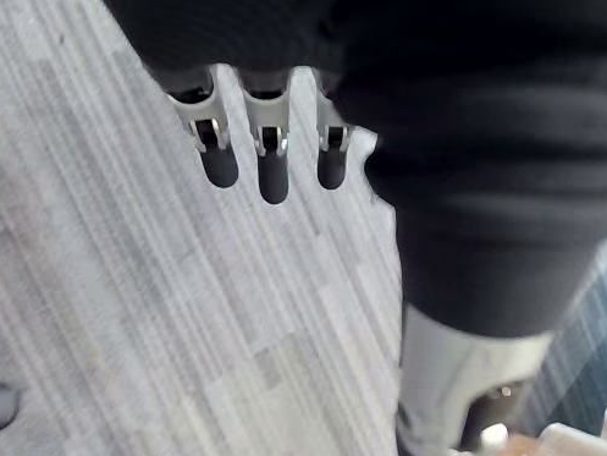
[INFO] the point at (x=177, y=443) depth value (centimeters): 58.0
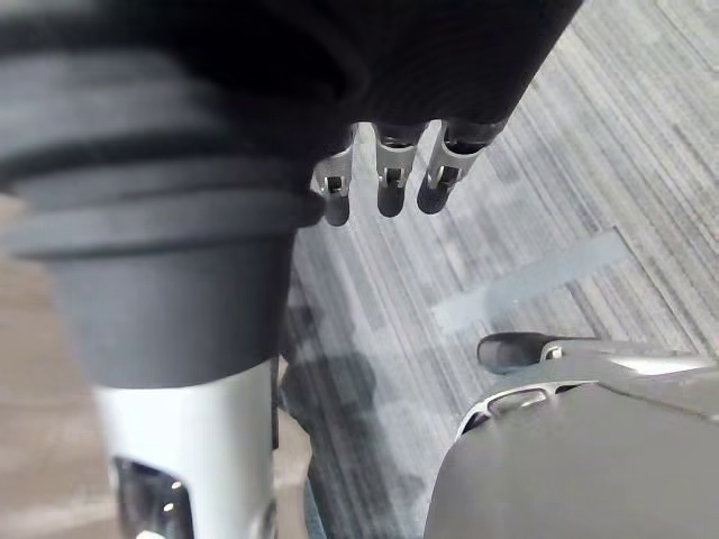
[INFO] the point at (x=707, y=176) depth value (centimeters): 48.3
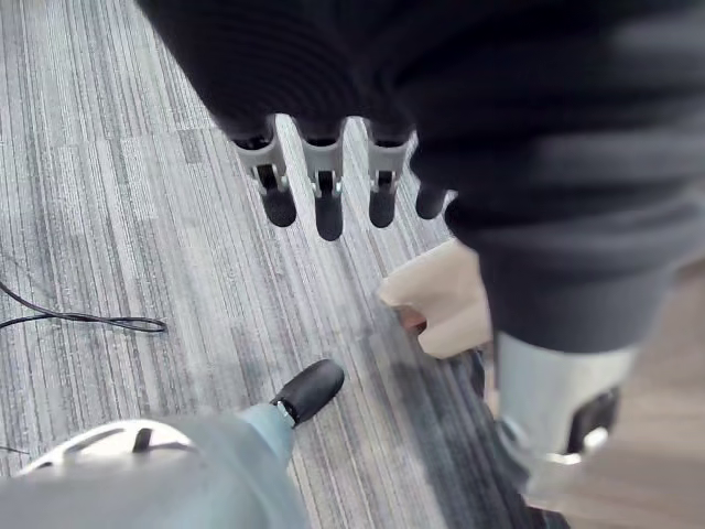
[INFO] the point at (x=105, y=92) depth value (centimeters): 62.0
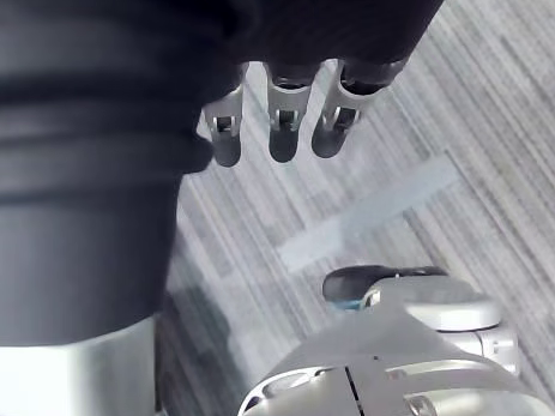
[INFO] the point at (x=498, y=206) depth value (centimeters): 56.4
